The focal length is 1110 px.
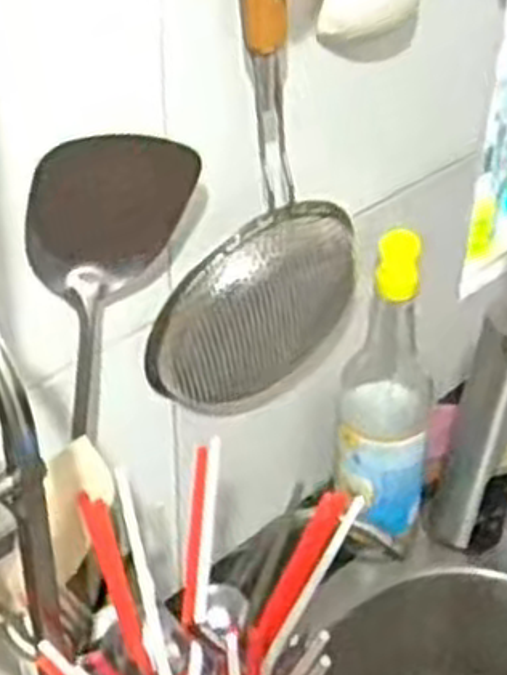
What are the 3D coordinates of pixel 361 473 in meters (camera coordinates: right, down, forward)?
(0.080, 0.101, 0.811)

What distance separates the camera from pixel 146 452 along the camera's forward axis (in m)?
0.731

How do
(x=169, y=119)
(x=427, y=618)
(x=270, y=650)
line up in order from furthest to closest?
(x=427, y=618)
(x=169, y=119)
(x=270, y=650)

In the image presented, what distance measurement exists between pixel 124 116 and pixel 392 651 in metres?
0.538

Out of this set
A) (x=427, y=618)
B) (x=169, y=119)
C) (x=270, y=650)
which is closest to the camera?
(x=270, y=650)

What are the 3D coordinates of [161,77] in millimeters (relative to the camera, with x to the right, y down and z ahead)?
(-50, -140, 606)

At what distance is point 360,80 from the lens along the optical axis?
0.774 m

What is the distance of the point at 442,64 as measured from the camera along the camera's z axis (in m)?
0.820

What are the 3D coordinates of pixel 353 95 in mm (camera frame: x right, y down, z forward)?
(70, -169, 783)

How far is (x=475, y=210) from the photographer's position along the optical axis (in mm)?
961

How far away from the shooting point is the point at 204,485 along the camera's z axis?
572mm

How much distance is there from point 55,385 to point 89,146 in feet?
0.493

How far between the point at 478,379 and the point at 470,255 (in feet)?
0.699

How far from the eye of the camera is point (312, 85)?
2.456 feet

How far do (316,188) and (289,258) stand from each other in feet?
0.469

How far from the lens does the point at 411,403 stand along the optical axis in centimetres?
82.0

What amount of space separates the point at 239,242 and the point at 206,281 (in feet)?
0.097

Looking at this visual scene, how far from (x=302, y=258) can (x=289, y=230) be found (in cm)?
2.8

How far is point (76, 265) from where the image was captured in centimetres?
61.1

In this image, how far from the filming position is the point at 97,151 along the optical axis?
0.557 metres

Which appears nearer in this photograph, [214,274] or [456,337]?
[214,274]

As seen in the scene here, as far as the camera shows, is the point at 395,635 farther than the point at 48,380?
Yes
